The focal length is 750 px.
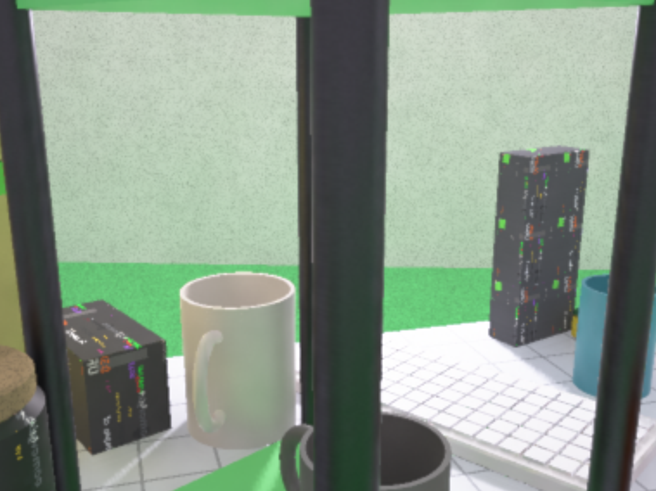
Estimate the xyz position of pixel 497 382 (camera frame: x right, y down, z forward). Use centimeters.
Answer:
(14.3, 11.6, 63.5)

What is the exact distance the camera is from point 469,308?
2.826 metres

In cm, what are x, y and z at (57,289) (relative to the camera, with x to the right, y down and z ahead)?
(-14.3, 2.4, 39.9)

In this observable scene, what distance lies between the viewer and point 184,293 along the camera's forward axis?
0.574 meters

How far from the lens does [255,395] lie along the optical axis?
0.554 m

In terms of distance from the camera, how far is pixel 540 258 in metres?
0.740

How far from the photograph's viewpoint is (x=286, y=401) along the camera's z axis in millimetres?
575

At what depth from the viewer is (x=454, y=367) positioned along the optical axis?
2.184 ft

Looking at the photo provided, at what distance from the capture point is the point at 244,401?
553 mm

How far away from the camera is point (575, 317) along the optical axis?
76.9 centimetres

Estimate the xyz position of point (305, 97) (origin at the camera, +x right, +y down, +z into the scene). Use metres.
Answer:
(-0.015, -0.098, 0.501)

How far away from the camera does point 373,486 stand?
0.775 feet
